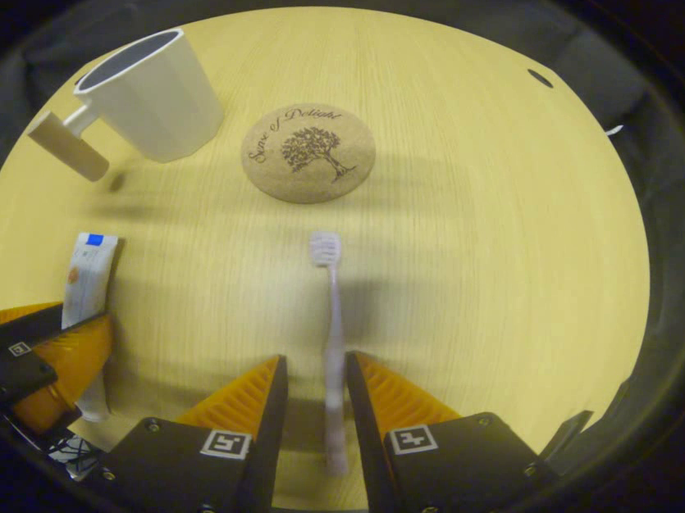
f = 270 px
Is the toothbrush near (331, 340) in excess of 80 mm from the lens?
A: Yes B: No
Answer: A
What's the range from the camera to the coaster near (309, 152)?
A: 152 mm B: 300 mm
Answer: A
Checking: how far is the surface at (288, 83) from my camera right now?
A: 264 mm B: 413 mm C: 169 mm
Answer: C
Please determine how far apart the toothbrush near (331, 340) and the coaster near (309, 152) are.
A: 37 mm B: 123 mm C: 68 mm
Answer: B
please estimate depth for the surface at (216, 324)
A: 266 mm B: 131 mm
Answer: B
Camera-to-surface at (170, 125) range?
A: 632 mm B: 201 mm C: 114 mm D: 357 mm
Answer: C
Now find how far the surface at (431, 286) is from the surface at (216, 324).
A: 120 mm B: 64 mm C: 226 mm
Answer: A
